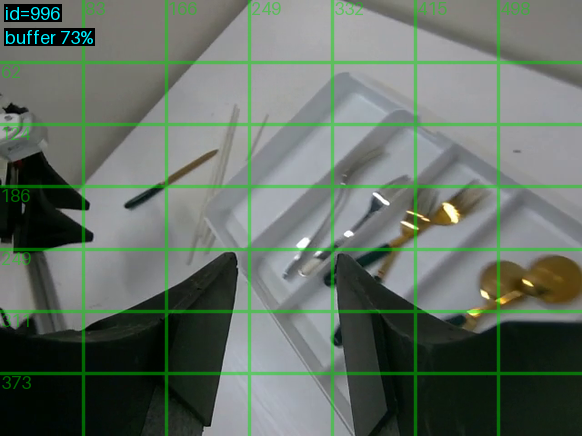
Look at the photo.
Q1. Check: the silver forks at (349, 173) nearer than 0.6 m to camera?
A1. Yes.

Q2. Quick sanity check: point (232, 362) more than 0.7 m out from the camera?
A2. No.

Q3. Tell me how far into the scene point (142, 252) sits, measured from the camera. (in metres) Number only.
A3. 0.560

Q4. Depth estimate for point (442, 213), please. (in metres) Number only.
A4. 0.373

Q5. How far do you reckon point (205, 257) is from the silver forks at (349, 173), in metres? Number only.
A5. 0.232

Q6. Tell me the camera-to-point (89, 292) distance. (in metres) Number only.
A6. 0.579

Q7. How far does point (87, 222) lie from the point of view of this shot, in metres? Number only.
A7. 0.655

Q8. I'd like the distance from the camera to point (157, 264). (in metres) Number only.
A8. 0.536

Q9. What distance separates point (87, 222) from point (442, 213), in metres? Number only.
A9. 0.611

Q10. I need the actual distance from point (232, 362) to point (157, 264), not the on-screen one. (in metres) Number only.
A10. 0.203

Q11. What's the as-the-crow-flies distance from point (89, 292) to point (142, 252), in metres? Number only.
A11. 0.120

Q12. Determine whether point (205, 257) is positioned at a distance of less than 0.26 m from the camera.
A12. No.

